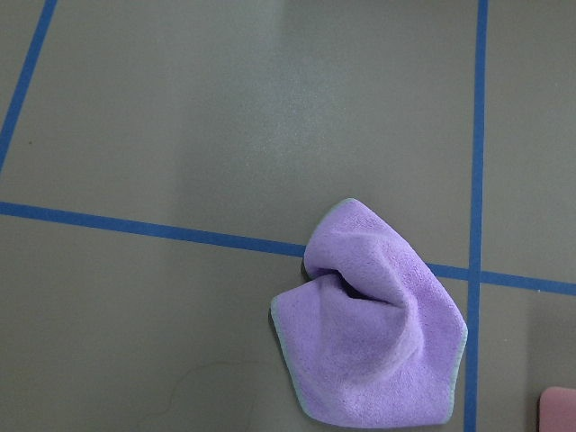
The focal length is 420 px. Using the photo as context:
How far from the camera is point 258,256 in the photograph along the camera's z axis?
0.334m

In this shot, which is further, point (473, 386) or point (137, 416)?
point (473, 386)

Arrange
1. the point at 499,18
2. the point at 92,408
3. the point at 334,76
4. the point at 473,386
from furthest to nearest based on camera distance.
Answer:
the point at 499,18
the point at 334,76
the point at 473,386
the point at 92,408

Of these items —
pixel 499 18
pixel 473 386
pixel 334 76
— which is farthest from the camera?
pixel 499 18

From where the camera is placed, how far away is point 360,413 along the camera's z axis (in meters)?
0.288

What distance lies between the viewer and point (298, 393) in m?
0.306

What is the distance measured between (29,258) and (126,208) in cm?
8.1

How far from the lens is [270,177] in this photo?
0.349 m

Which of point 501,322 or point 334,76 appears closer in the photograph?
point 501,322

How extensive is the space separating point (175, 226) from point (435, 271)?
0.215m

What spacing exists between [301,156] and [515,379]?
248mm

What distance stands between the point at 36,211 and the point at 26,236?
2.0cm

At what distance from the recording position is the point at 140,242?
32.8cm

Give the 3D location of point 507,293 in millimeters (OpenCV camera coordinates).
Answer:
(180, 66, 344)

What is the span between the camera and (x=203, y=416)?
30.4 centimetres

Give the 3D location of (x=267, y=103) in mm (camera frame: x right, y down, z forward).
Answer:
(-19, -98, 363)

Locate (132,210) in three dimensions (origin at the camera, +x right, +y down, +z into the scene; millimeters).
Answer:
(-125, -4, 333)

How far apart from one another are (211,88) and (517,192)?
282mm

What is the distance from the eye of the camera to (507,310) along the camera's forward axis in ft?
1.118

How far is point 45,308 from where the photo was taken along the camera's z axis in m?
0.312

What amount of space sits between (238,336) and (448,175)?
223 millimetres

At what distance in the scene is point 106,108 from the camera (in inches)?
13.76

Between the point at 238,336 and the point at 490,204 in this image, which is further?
the point at 490,204
